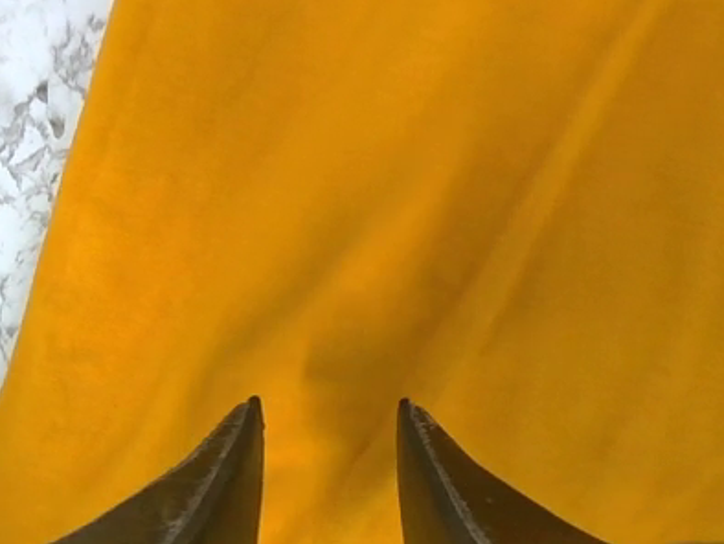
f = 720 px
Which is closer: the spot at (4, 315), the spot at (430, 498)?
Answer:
spot at (430, 498)
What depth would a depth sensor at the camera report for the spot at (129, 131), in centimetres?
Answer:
16.3
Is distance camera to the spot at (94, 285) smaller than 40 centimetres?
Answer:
Yes
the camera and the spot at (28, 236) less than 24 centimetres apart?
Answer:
Yes
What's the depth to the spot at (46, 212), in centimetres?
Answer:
17.7
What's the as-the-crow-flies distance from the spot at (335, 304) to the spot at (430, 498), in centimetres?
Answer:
6.8
